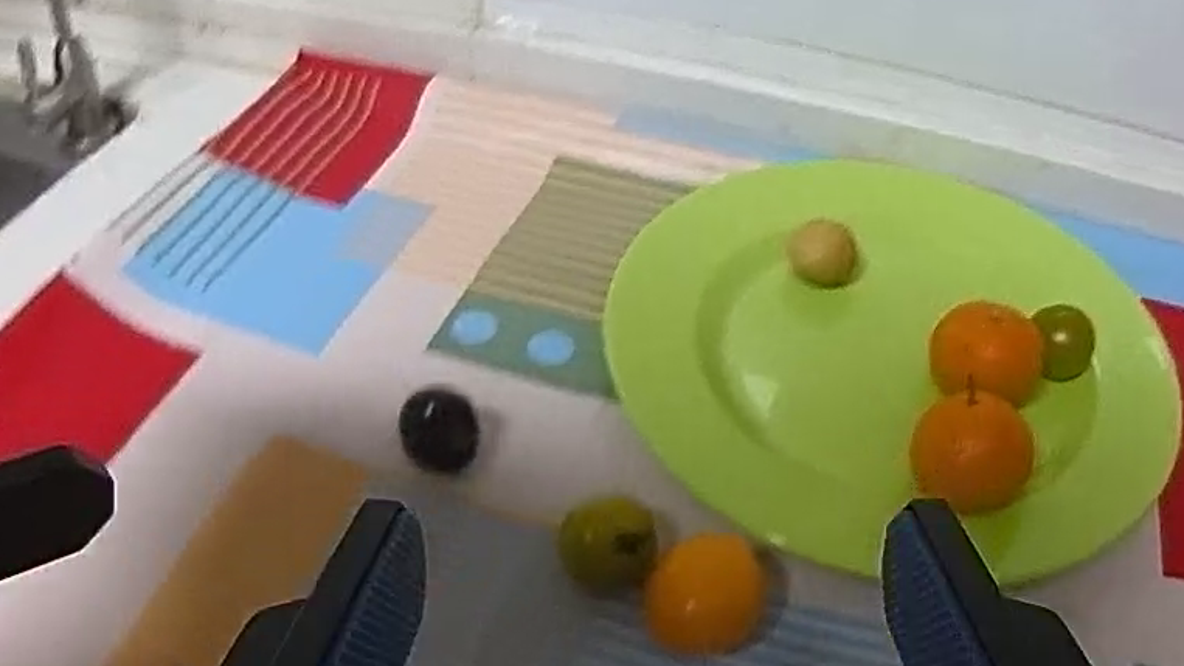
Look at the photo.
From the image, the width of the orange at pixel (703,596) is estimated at 3 cm.
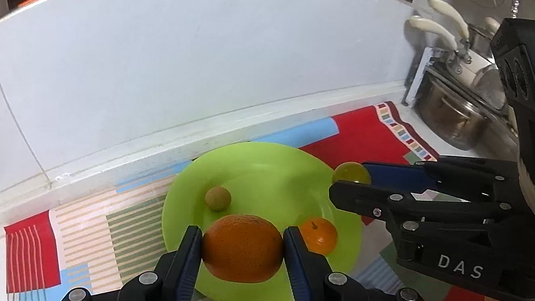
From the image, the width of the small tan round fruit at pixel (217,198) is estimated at 3 cm.
